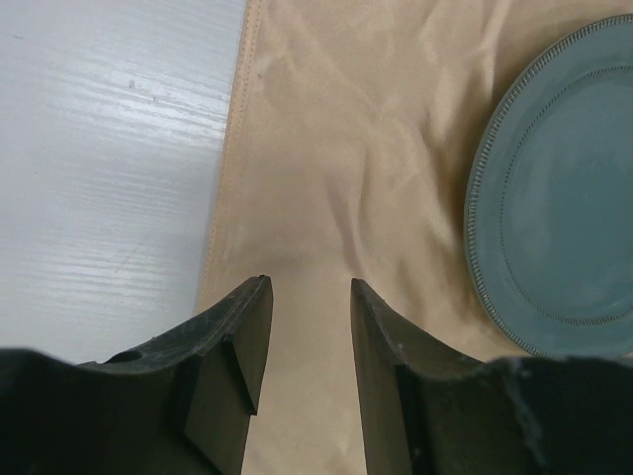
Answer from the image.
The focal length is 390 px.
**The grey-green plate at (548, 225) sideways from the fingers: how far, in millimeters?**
right: 150 mm

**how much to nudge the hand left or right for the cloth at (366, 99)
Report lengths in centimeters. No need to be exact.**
right: 3 cm

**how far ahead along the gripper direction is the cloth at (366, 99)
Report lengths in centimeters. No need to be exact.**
approximately 11 cm

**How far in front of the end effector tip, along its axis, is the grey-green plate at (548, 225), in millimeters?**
approximately 84 mm

